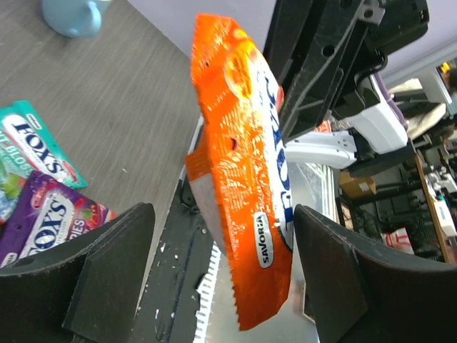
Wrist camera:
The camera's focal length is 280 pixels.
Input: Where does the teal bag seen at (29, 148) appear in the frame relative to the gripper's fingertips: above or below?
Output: The teal bag seen at (29, 148) appears above the gripper's fingertips in the frame.
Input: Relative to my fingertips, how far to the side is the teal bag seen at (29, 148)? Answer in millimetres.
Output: Should be 233 millimetres to the left.
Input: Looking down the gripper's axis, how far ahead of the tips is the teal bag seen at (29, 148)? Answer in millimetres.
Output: Roughly 154 millimetres.
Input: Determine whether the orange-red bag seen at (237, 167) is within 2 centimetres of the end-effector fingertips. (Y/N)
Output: N
